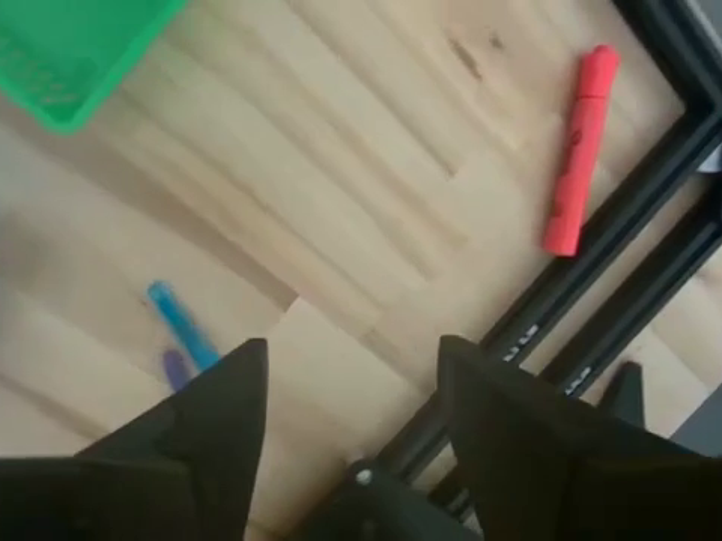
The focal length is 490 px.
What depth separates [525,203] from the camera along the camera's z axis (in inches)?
12.72

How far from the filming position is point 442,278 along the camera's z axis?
12.57 inches

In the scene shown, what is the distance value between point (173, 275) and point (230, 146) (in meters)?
0.08

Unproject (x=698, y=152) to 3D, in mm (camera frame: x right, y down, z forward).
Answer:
(208, -73, 323)

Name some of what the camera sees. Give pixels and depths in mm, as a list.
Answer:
- red marker (576, 149): 308 mm

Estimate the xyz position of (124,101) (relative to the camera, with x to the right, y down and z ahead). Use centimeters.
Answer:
(-12.2, -8.7, 23.8)

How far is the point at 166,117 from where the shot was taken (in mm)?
246

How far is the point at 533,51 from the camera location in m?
0.30

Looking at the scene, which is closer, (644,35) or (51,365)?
(51,365)

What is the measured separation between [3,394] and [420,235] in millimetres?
261

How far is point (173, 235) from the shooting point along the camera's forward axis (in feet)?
0.86

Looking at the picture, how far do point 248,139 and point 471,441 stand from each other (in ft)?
0.70

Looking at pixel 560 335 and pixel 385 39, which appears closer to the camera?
pixel 385 39

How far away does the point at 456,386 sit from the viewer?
0.10 meters

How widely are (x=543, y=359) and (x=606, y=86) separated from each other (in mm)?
175

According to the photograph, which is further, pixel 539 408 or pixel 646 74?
pixel 646 74

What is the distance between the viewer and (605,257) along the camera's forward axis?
32.3 centimetres

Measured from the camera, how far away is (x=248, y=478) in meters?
0.08
